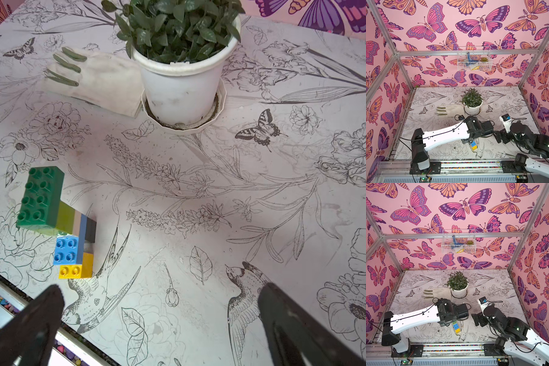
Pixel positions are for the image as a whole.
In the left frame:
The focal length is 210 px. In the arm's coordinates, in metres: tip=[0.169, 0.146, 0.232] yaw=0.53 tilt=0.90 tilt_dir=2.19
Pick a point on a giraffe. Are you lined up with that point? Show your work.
Giraffe: pixel (62, 222)
Where the gripper would land if lowered straight down: (178, 286)
Error right in the image ≈ -0.131 m
Error up in the image ≈ 0.064 m
Image right, in the arm's axes = (cos(yaw), sin(yaw)) = (cos(0.53), sin(0.53)) = (0.863, 0.506)
Image up, in the arm's axes = (-sin(yaw), cos(yaw)) = (-0.506, 0.863)
Move = error right × image right + error up × image up = -0.131 × (0.863, 0.506) + 0.064 × (-0.506, 0.863) = (-0.145, -0.011) m
Target = tip + move = (0.169, 0.146) + (-0.145, -0.011) = (0.024, 0.135) m
Length of the move = √((-0.145)² + (-0.011)²) = 0.145 m
Lined up (within 0.02 m)? 0.145 ≥ 0.02, so no
